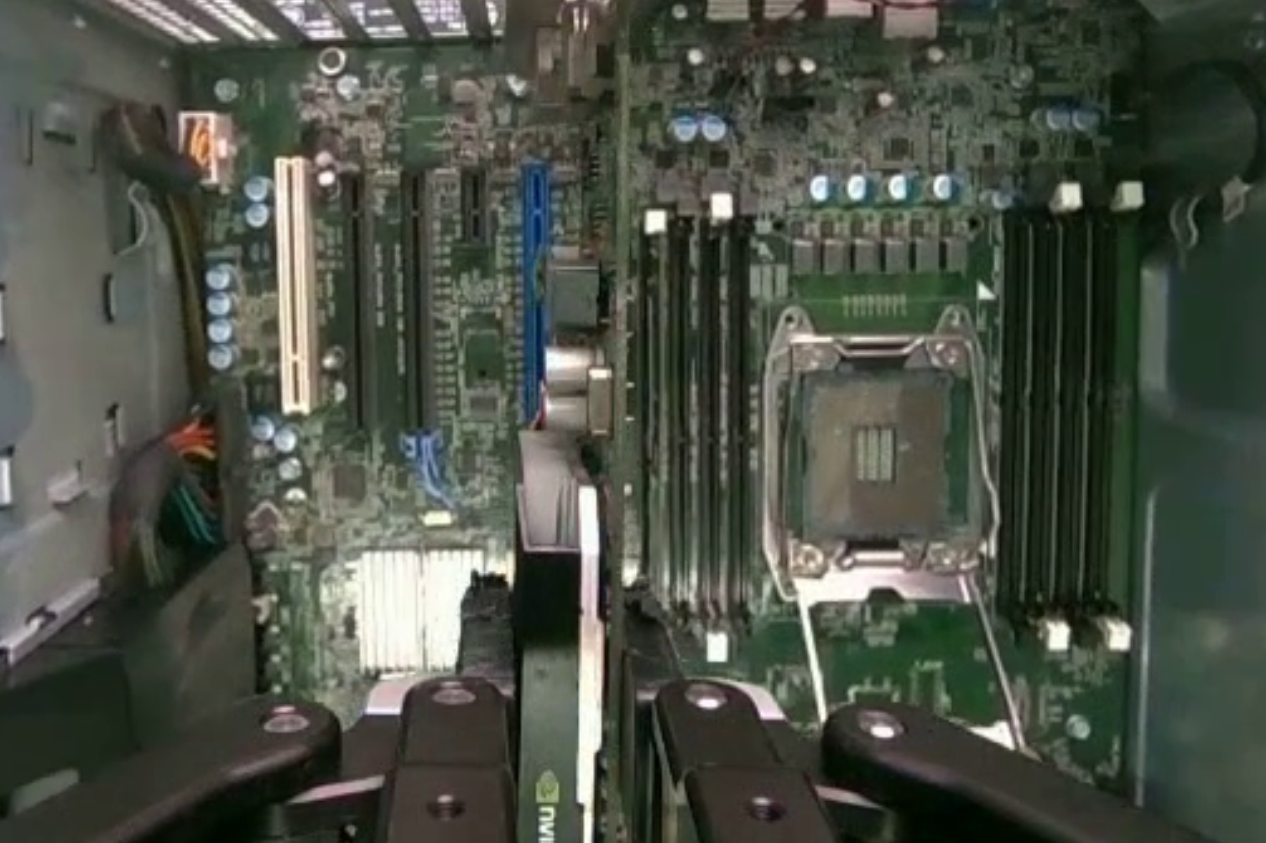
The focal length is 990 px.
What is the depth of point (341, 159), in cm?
34.1
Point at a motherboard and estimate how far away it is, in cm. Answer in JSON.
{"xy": [809, 275], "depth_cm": 34.0}
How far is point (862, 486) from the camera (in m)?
0.342
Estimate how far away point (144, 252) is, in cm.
31.4
